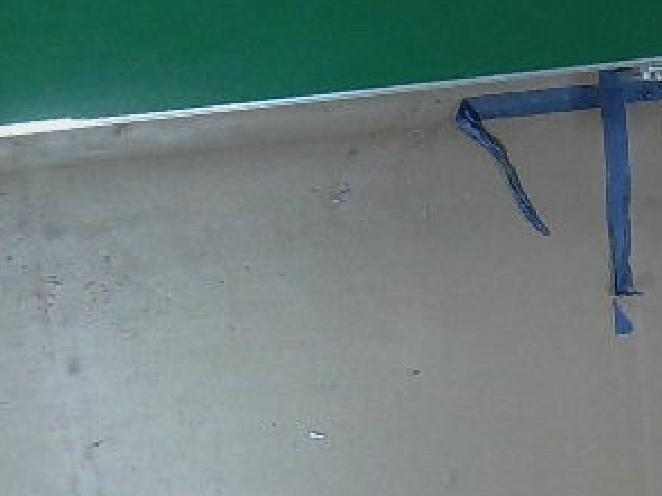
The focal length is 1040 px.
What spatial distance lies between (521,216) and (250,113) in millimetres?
123

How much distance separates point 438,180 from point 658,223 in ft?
0.314

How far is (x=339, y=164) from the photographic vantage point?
0.452m

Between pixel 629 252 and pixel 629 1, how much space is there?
0.395 ft

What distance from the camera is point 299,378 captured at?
46.3cm

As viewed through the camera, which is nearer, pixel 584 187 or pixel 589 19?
pixel 589 19

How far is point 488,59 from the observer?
1.201 feet

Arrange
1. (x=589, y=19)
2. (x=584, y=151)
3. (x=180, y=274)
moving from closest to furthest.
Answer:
(x=589, y=19)
(x=584, y=151)
(x=180, y=274)

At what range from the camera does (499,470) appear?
1.494ft

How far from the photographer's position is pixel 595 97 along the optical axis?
1.426 ft

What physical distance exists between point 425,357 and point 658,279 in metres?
0.107

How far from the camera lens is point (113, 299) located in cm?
47.0

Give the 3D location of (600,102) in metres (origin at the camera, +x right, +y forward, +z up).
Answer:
(0.112, 0.434, 0.061)

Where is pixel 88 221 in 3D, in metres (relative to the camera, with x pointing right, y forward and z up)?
(-0.104, 0.468, 0.011)

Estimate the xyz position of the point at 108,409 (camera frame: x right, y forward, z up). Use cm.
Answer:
(-9.9, 47.6, -7.3)

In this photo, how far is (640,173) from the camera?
0.435 meters

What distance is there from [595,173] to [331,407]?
15.4cm

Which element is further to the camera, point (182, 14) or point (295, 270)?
point (295, 270)

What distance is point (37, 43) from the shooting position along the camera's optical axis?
0.388m

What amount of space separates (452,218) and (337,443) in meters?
0.112

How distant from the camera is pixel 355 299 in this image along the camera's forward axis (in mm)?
457

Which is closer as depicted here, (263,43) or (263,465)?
(263,43)

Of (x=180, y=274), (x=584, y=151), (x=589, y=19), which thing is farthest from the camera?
(x=180, y=274)
